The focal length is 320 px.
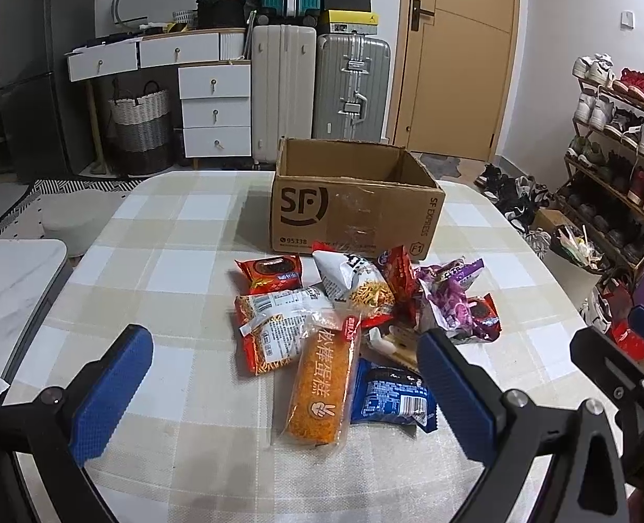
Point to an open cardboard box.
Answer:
(353, 207)

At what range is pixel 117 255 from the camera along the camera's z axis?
450mm

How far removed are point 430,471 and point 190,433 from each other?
23.6 cm

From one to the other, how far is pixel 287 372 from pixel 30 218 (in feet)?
7.00

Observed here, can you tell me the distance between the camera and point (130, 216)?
1.770ft

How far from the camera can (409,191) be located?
1.429 ft

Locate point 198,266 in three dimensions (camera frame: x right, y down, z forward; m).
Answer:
(-0.188, 0.009, 0.463)

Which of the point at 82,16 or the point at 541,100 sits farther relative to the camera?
the point at 541,100

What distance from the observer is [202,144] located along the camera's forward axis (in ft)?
6.07

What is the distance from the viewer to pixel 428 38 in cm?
219.7

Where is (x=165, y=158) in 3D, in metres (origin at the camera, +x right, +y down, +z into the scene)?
(-1.081, -0.713, 1.957)

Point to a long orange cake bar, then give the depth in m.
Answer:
(319, 389), 0.290 m

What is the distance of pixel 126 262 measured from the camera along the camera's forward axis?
1.452 feet

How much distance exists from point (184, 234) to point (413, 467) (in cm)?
49.0

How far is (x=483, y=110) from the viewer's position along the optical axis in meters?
2.67

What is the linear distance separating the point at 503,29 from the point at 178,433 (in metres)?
3.59

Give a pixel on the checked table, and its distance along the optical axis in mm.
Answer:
[168, 243], 495 mm

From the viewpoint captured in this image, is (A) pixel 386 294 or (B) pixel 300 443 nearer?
(B) pixel 300 443

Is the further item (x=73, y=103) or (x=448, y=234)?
(x=73, y=103)

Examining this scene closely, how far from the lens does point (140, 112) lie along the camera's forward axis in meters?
1.64
